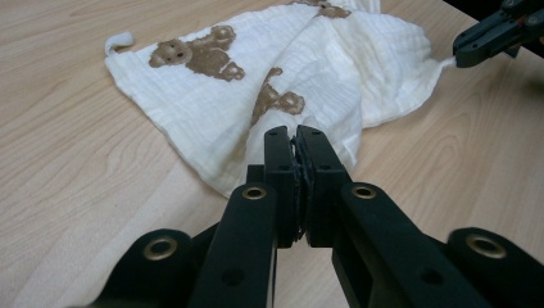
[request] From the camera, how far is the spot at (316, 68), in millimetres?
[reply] 219mm.
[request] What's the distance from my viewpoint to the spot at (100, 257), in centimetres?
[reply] 14.3cm.
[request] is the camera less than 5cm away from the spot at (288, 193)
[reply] Nope.
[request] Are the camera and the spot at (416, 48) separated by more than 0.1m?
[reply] Yep.
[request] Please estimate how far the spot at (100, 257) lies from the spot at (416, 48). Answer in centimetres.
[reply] 27.7cm.
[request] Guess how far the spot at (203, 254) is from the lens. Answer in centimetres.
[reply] 6.8cm.
